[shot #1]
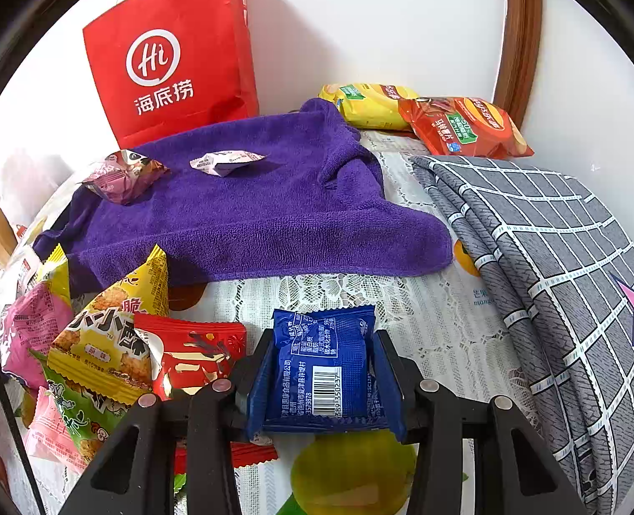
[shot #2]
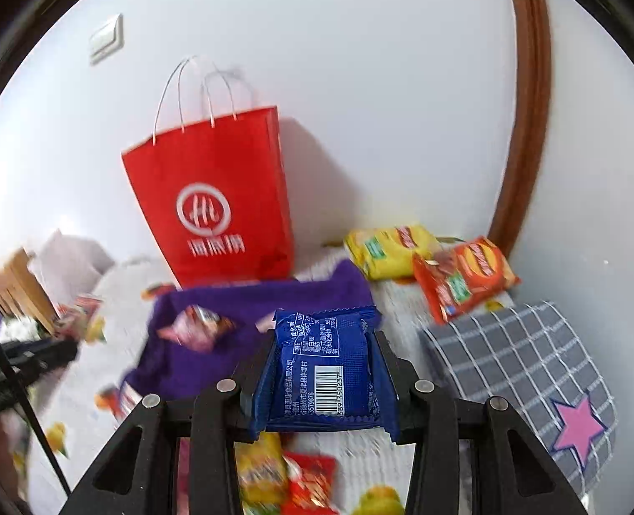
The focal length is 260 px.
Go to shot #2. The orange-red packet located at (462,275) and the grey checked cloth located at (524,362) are 0.17 m apart.
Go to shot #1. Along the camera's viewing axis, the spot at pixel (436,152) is 0.24 m out.
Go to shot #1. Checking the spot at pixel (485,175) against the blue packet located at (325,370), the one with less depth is the blue packet located at (325,370).
